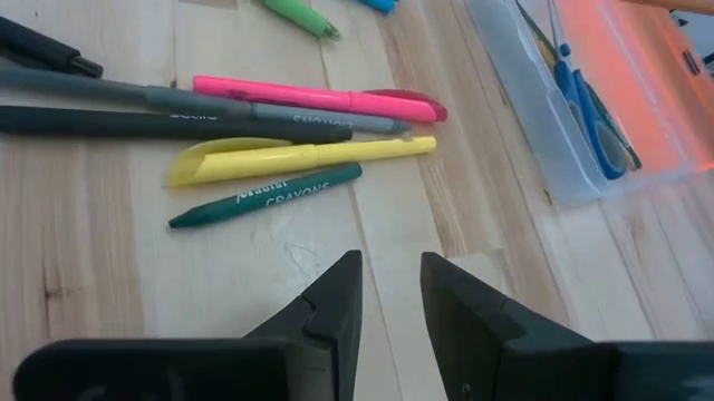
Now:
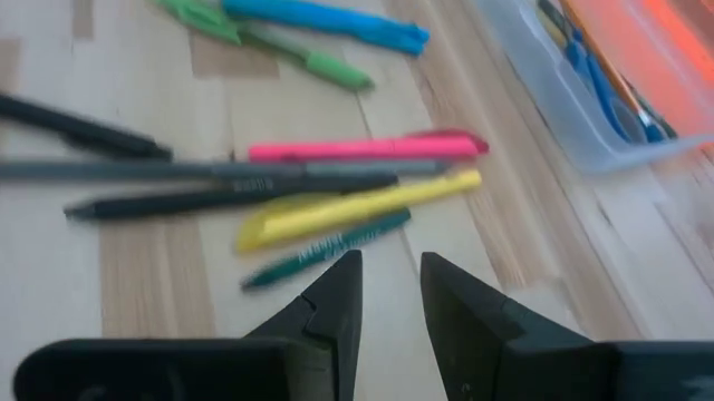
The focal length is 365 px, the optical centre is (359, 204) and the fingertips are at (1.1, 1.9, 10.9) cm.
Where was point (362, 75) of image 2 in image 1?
[326, 22]
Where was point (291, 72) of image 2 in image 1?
[250, 6]
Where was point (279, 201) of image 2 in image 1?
[221, 140]
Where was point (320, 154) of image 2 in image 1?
[272, 96]
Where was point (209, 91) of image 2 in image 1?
[154, 11]
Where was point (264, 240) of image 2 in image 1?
[201, 178]
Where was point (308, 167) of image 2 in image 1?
[257, 107]
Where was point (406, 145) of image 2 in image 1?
[364, 101]
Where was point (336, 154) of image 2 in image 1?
[289, 99]
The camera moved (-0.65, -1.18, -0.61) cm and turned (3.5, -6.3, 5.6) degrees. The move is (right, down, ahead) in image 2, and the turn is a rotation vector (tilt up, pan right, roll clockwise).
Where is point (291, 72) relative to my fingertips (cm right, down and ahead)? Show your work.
Same point in image 1: (250, 6)
Lens distortion: small, but the point shifts too little to triangulate reliably
Estimated depth ≈ 20.8 cm
Right of the camera = (x - centre x) × depth / focal length = (291 - 359) × 20.8 / 365 = -3.9 cm
Down from the camera = (y - centre y) × depth / focal length = (72 - 204) × 20.8 / 365 = -7.5 cm
From the fingertips = (right, down, depth) - fingertips = (-3.9, -7.5, 20.8) - (1.1, 1.9, 10.9) = (-5.0, -9.4, 9.9) cm
Between the fingers? no
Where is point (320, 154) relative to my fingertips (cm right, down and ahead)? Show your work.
Same point in image 1: (272, 96)
Lens distortion: small
Corrected for the turn = (272, 96) rotated by (-3.5, 6.3, -5.6) degrees = (306, 129)
Shift in y = 129 - 154 = -25 px
Pixels from centre = 129 - 204 = -75 px
Depth = (focal length × move down - pixels from centre × move ahead) / shift = (365 × (-1.18) - (-75) × (-0.61)) / (-25) = (-430.7 - 45.75) / (-25) = -476.45 / (-25) = 19.1 cm
Right of the camera = (x - centre x) × depth / focal length = (320 - 359) × 19.1 / 365 = -2.0 cm
Down from the camera = (y - centre y) × depth / focal length = (154 - 204) × 19.1 / 365 = -2.6 cm
From the fingertips = (right, down, depth) - fingertips = (-2.0, -2.6, 19.1) - (1.1, 1.9, 10.9) = (-3.1, -4.5, 8.2) cm
Between the fingers? no
